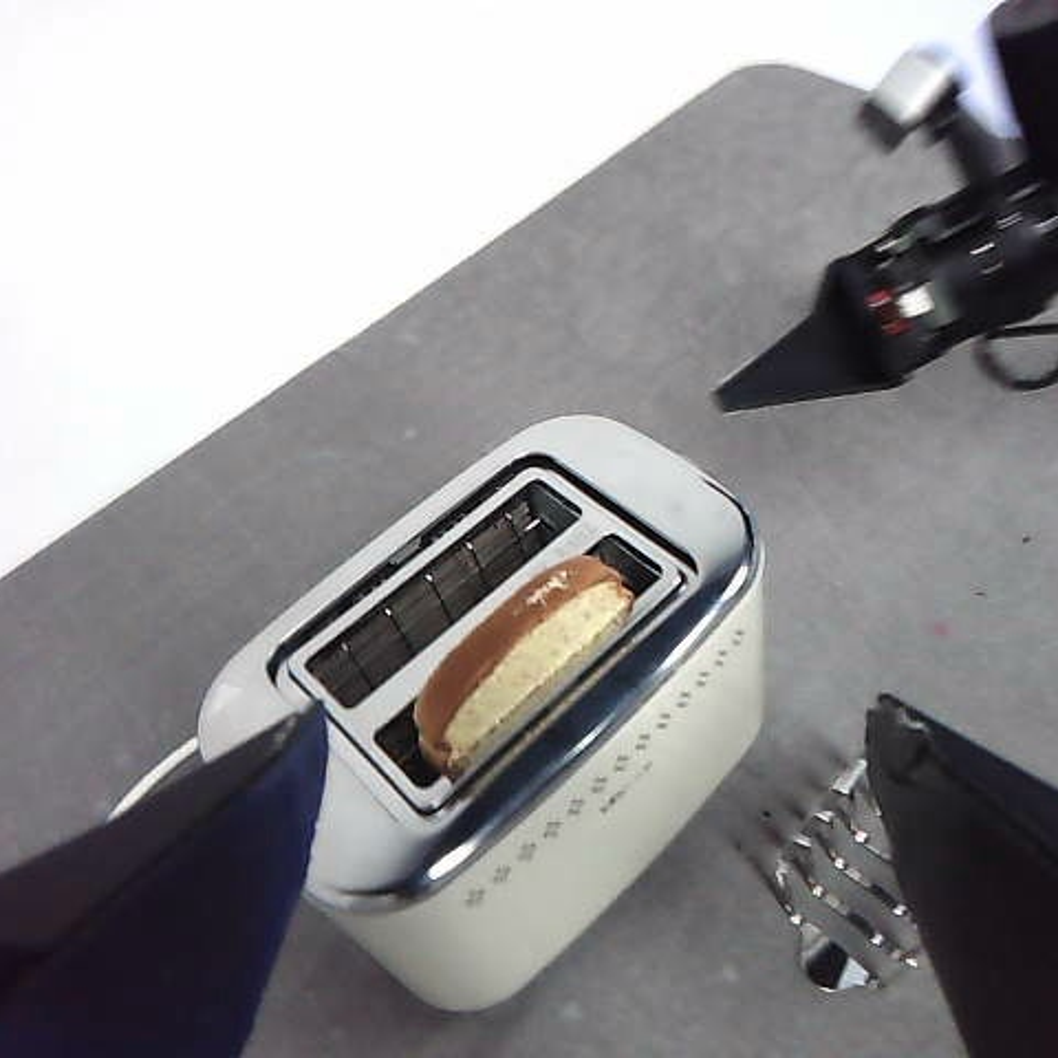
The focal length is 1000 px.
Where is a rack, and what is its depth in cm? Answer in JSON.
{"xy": [834, 880], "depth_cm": 52.7}
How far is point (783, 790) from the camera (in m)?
0.56
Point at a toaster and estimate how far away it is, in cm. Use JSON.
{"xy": [583, 880], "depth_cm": 46.9}
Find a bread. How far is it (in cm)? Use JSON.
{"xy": [516, 660], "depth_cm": 41.2}
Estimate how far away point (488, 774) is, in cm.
39.5
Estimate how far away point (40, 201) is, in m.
0.64
